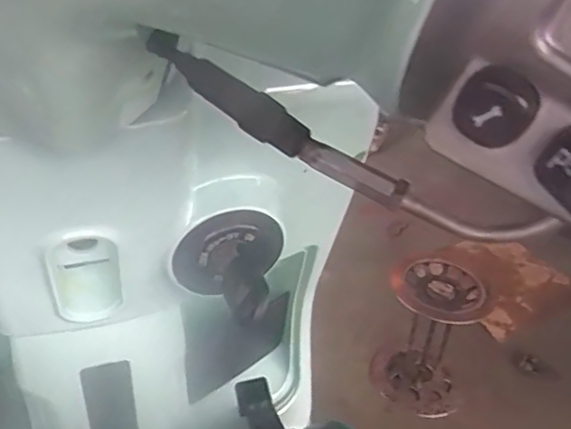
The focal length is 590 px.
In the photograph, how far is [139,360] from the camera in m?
0.457

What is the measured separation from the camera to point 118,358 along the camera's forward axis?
0.445 m

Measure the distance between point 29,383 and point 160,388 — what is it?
0.106m

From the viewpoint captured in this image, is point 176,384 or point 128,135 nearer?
point 128,135

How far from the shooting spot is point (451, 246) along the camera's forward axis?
5.788ft

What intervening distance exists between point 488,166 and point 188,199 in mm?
222

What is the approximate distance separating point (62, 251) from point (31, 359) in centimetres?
17.1

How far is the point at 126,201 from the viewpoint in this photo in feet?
0.899

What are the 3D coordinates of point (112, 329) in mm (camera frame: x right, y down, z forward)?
(-126, 84, 428)

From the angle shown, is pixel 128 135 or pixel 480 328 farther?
pixel 480 328

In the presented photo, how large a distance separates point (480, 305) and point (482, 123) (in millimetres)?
1115

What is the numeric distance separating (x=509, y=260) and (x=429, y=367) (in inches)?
21.49

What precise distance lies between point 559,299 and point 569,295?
29 mm

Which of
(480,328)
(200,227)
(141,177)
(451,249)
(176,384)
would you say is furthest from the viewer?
(451,249)

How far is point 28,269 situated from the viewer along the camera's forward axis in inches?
11.55

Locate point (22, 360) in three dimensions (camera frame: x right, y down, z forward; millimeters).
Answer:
(-194, 108, 431)

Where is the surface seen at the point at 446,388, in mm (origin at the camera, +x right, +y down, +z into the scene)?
(363, 393, 1316)

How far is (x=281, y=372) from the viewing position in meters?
0.601

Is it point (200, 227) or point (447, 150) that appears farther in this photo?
point (200, 227)

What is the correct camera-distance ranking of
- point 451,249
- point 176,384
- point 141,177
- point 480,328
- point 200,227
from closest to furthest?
1. point 141,177
2. point 200,227
3. point 176,384
4. point 480,328
5. point 451,249

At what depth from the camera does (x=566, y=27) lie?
9.6 centimetres

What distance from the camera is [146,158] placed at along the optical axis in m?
0.259

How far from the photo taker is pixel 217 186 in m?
0.318
